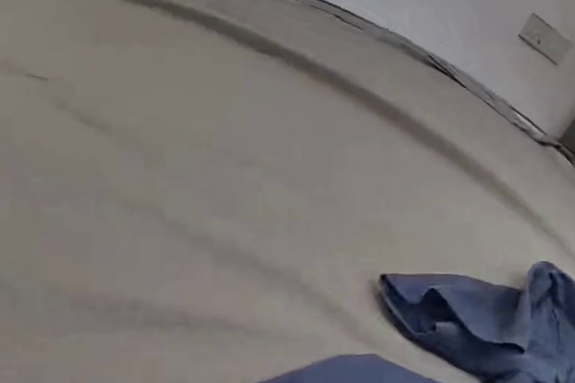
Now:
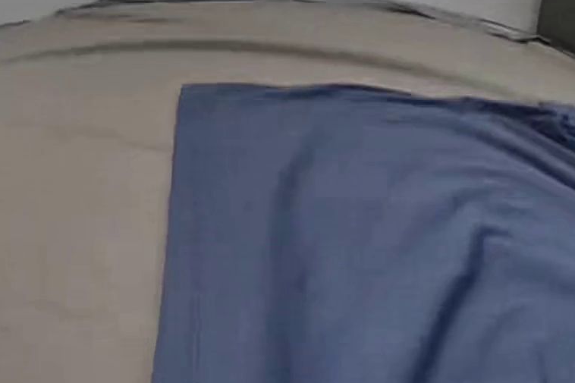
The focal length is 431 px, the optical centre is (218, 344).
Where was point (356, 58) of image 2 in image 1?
[359, 93]
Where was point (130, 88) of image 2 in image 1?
[100, 39]
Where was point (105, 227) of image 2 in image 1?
out of view
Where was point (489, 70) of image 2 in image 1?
[494, 159]
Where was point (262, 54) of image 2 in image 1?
[261, 53]
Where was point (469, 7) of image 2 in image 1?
[503, 92]
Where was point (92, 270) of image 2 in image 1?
out of view
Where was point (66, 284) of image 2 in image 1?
out of view
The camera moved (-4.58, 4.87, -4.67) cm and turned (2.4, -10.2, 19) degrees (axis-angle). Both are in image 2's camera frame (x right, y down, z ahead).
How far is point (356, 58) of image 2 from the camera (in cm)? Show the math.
In image 1: (359, 93)
Lens distortion: too large to triangulate
Estimated depth ≈ 50.3 cm
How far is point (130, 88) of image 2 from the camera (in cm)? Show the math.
In image 1: (100, 39)
Lens distortion: too large to triangulate
Estimated depth ≈ 44.9 cm
